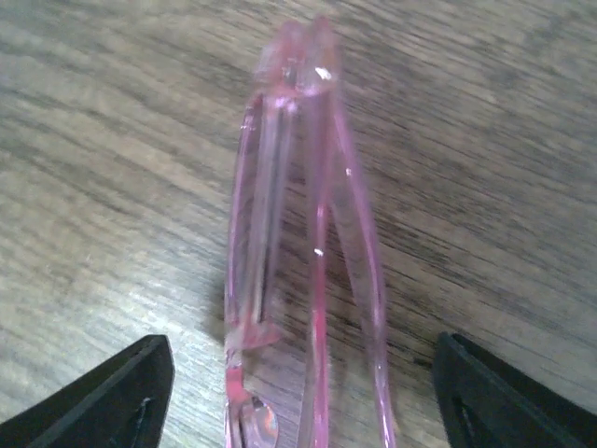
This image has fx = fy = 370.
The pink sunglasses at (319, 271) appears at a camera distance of 10.2 cm.
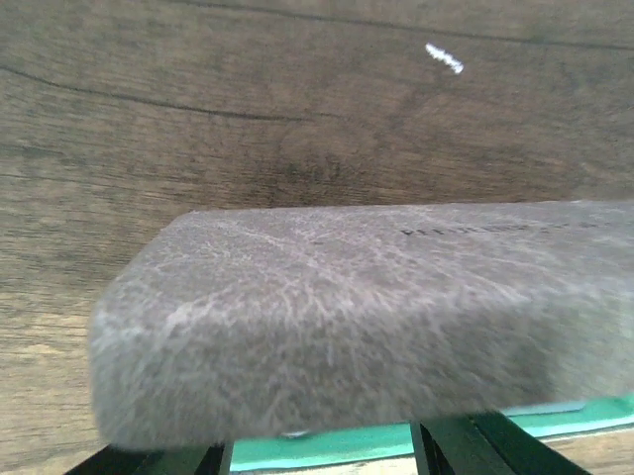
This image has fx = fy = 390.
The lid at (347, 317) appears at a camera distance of 4.5 cm.
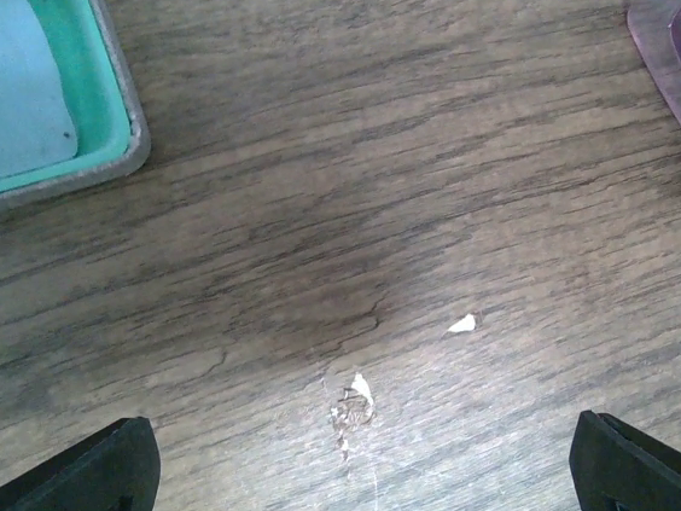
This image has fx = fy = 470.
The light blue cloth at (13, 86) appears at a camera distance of 12.3 cm.
